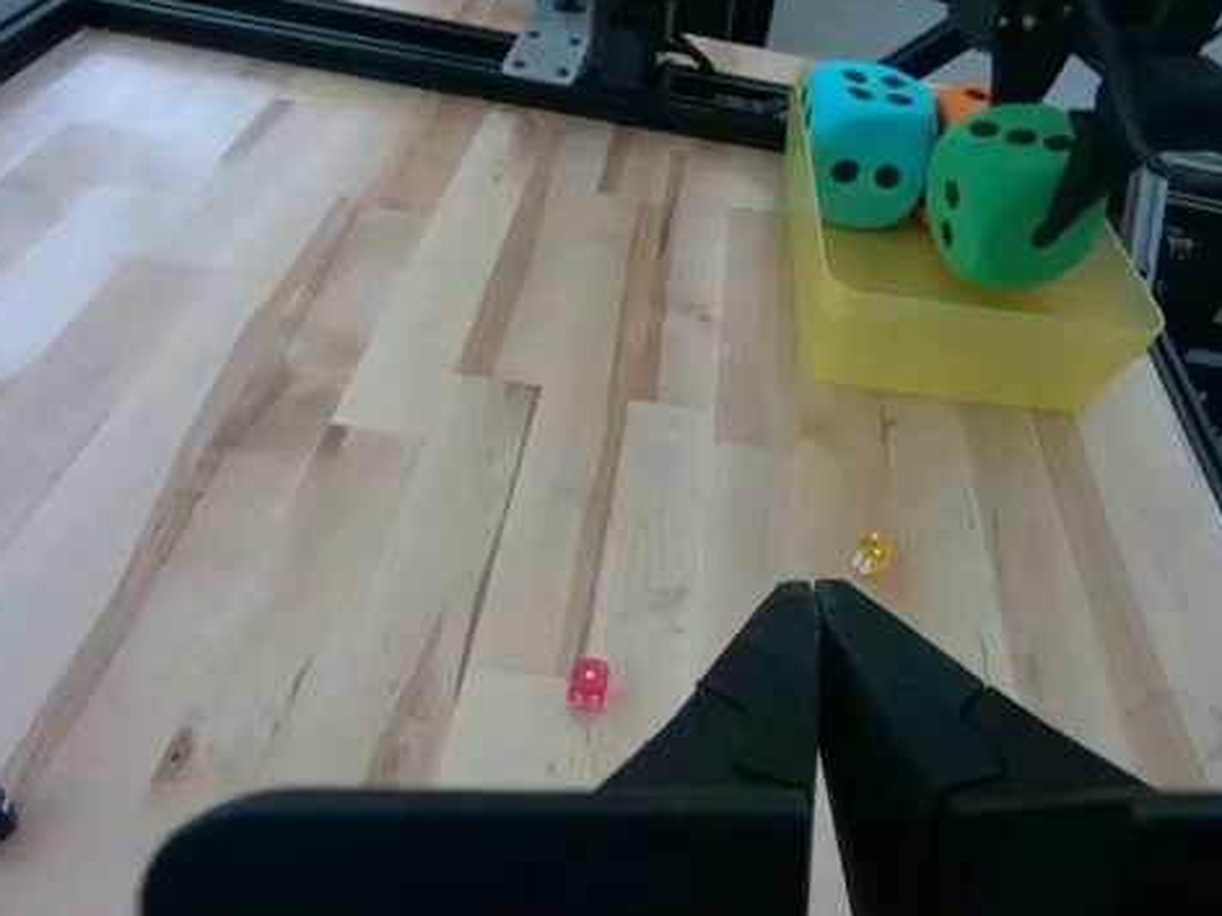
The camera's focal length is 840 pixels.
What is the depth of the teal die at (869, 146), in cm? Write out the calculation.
True span: about 10.6 cm
Endpoints: (869, 63), (869, 227)
Span in the image = 227 - 63 = 164 px
Distance = focal length * true span / span in the image = 840 * 10.6 / 164 = 54.3 cm
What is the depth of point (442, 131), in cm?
55.9
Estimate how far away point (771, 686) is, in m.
0.075
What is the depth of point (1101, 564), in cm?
40.7
